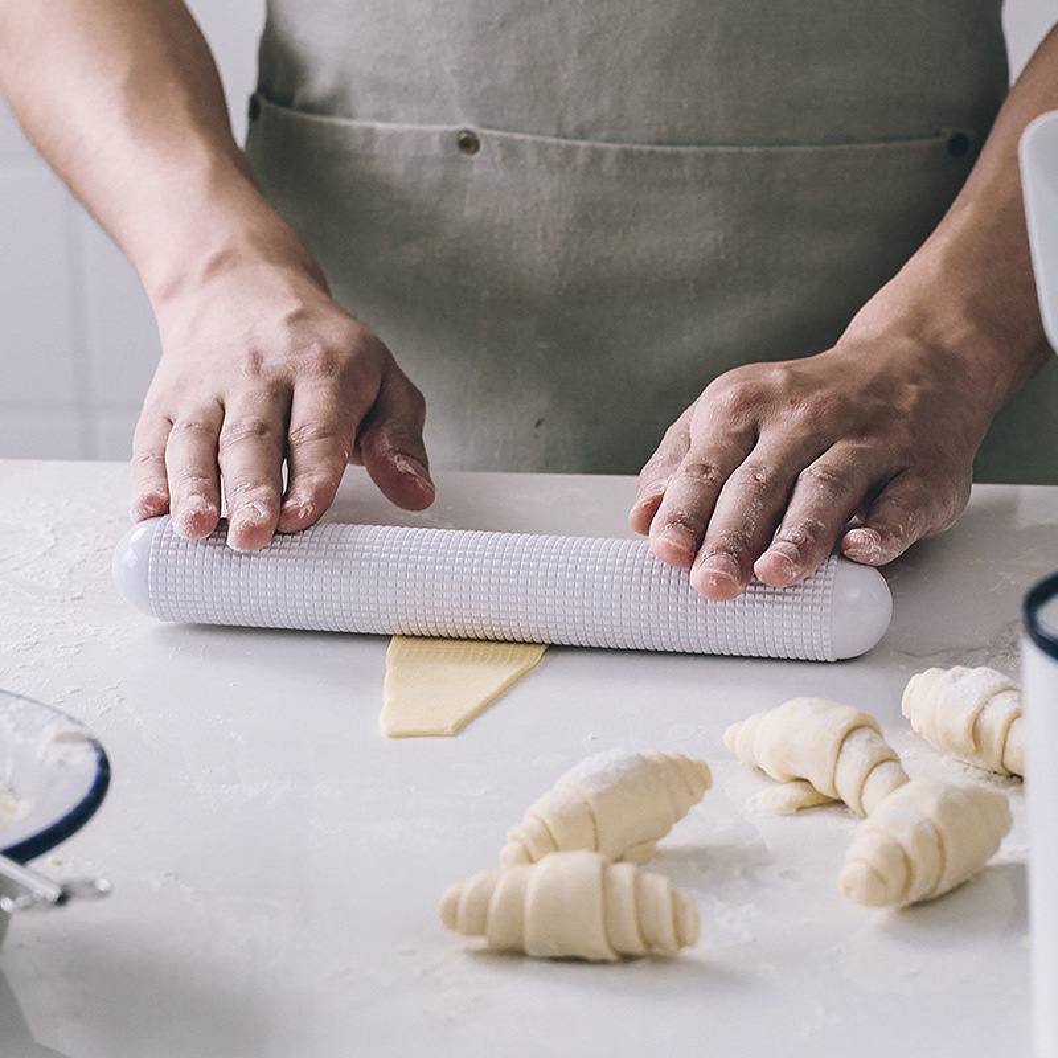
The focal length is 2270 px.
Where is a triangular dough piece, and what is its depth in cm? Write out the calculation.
Position in the image: (447, 681)
Edge pixels: (382, 704), (545, 647)
Size in the image = √((545 - 382)² + (704 - 647)²) = 173 px
True size ≈ 6.0 cm
Depth = focal length · true size / size in the image = 2270 · 6.0 / 173 = 78.7 cm
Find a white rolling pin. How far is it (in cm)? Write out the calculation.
Position in the image: (495, 593)
Edge pixels: (114, 566), (886, 619)
Size in the image = √((886 - 114)² + (619 - 566)²) = 774 px
True size ≈ 27.9 cm
Depth = focal length · true size / size in the image = 2270 · 27.9 / 774 = 81.8 cm
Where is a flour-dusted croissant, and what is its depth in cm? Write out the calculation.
Position in the image: (573, 909)
Edge pixels: (441, 903), (697, 914)
Size in the image = √((697 - 441)² + (914 - 903)²) = 256 px
True size ≈ 7.1 cm
Depth = focal length · true size / size in the image = 2270 · 7.1 / 256 = 63.0 cm
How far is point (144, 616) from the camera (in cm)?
85.0
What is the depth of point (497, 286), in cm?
112.1
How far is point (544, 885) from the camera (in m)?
0.63
